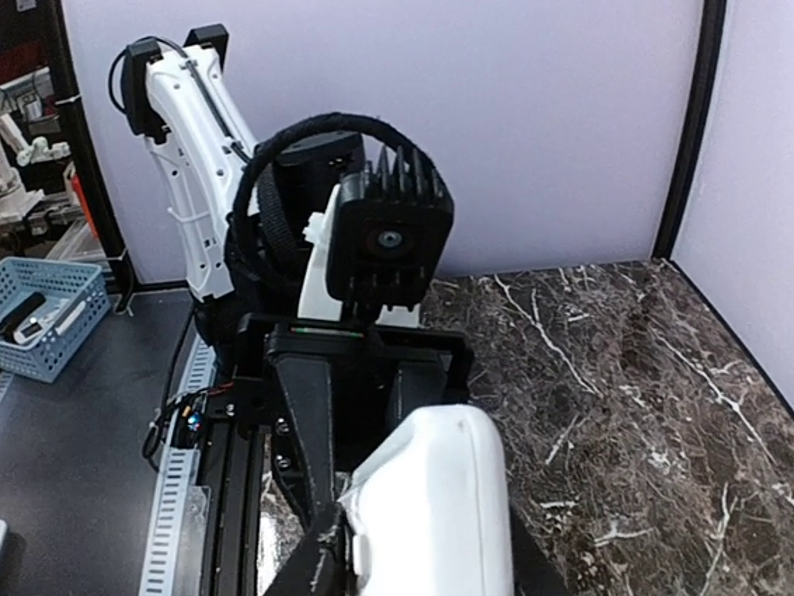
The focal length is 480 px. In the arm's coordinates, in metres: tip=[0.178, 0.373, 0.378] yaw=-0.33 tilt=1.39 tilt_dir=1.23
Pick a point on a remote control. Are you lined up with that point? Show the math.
Remote control: pixel (435, 515)
Spot straight below the gripper: (416, 521)
Gap right in the image ≈ 0.002 m
Gap up in the image ≈ -0.013 m
Image right, in the arm's axes = (cos(yaw), sin(yaw)) = (cos(-0.33), sin(-0.33)) = (0.946, -0.324)
Image up, in the arm's axes = (-sin(yaw), cos(yaw)) = (0.324, 0.946)
Move = gap right * image right + gap up * image up = 0.002 * (0.946, -0.324) + (-0.013) * (0.324, 0.946) = (-0.002, -0.013) m
Goal = tip + move = (0.178, 0.373) + (-0.002, -0.013) = (0.176, 0.360) m
Length of the move = sqrt((-0.002)^2 + (-0.013)^2) = 0.013 m
Lined up (within 0.02 m)? 0.013 < 0.02, so yes
